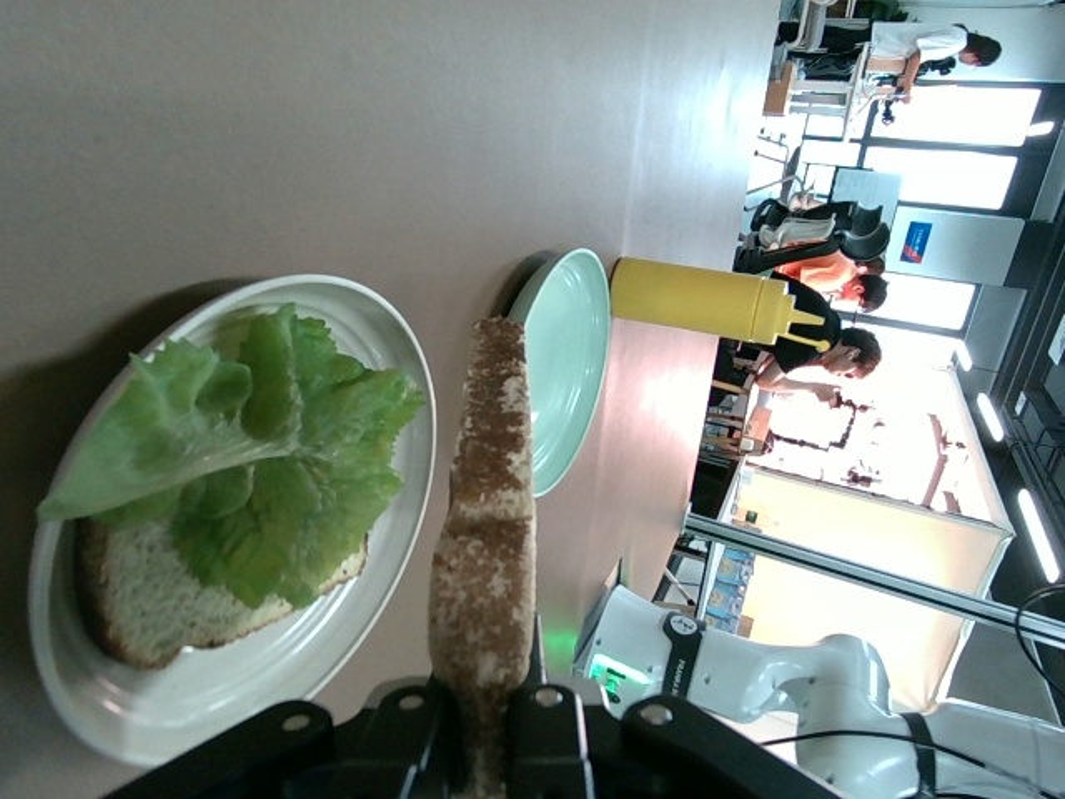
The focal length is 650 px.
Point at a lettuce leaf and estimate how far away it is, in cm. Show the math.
Location: (260, 450)
Opposite edges: (182, 554), (328, 332)
Size in pixels = √((328 − 182)² + (554 − 332)²) = 266 px
Physical size ≈ 9.9 cm
Depth = focal length × physical size ÷ size in pixels = 650 × 9.9 ÷ 266 = 24.2 cm
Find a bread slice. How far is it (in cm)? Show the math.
Location: (483, 590)
Opposite edges: (435, 557), (534, 557)
Size in pixels = 534 − 435 = 99 px
Physical size ≈ 2.0 cm
Depth = focal length × physical size ÷ size in pixels = 650 × 2.0 ÷ 99 = 13.1 cm
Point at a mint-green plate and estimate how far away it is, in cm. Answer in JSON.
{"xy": [563, 303], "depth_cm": 53.4}
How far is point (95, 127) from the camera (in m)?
0.190
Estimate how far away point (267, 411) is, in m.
0.227
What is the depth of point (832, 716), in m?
0.784
